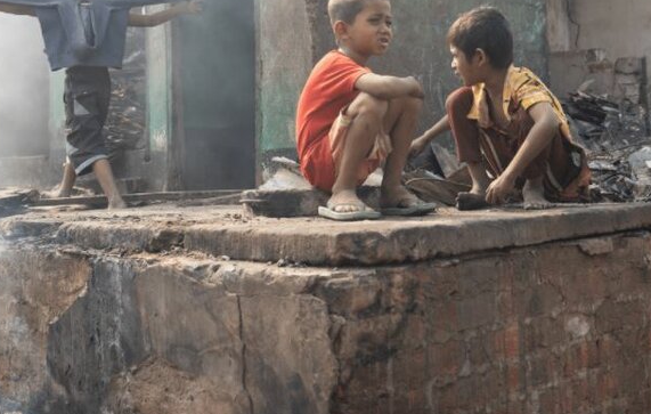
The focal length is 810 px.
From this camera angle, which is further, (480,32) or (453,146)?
(453,146)

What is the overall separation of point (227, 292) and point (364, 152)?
0.72 metres

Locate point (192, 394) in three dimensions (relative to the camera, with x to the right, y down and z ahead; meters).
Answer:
(-0.46, 0.64, 2.87)

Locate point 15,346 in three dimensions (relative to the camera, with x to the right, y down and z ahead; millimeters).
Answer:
(-1501, 671, 4072)

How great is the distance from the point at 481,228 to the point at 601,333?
0.85m

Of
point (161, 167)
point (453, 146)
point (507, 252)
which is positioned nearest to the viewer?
point (507, 252)

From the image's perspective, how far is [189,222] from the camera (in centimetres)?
325

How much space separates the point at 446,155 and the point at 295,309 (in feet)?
9.41

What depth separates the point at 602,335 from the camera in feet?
10.3

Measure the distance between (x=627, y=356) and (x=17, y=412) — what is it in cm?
285

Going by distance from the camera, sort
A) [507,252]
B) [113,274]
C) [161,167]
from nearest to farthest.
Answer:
[507,252]
[113,274]
[161,167]

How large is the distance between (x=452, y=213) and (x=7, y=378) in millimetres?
2431

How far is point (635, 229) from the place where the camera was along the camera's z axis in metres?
3.33

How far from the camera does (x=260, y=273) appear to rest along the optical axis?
2.53 m

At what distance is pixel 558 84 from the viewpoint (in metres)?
7.65

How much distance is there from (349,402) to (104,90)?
393cm

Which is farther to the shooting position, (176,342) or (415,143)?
(415,143)

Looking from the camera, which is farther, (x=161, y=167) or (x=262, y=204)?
(x=161, y=167)

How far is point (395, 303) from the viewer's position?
2.41m

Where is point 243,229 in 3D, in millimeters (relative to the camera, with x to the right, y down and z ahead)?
(-274, 75, 2746)

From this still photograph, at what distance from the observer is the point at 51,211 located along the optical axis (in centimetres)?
484

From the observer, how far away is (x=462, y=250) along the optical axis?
259 cm

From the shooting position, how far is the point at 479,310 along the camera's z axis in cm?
265
